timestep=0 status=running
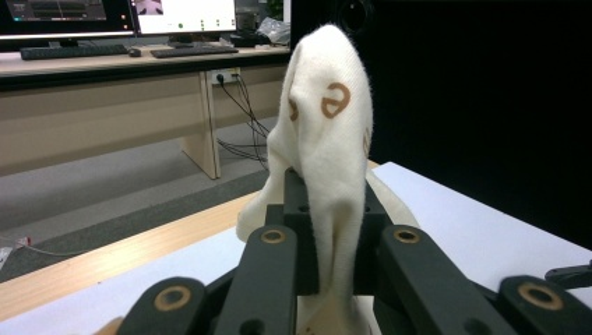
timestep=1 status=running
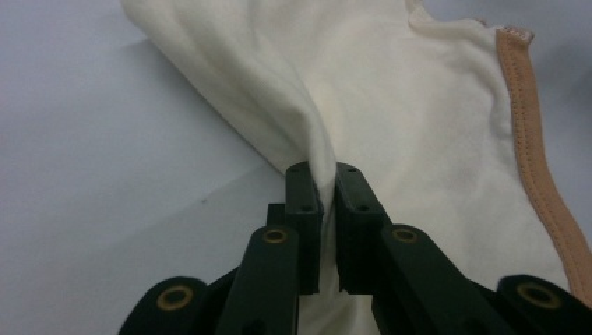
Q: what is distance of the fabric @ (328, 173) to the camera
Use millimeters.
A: Approximately 91 mm
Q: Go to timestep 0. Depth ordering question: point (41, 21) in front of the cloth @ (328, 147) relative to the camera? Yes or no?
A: No
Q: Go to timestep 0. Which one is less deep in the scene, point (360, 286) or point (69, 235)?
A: Point (360, 286)
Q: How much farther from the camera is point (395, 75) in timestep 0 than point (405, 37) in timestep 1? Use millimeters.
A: 1069 mm
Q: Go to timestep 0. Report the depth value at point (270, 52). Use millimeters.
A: Approximately 1678 mm
